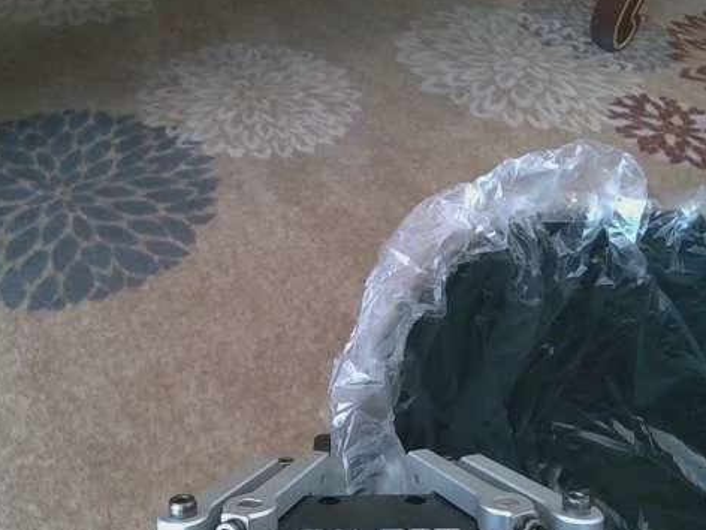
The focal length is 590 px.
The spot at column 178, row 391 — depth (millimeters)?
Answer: 546 millimeters
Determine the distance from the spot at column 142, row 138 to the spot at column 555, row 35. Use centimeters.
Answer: 84.3 centimeters
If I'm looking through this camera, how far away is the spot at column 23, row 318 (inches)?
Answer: 22.9 inches
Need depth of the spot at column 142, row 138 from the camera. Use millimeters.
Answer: 817 millimeters
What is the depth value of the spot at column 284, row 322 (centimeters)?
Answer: 62.1 centimeters
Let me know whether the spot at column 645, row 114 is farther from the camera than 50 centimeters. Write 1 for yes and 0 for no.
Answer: 1
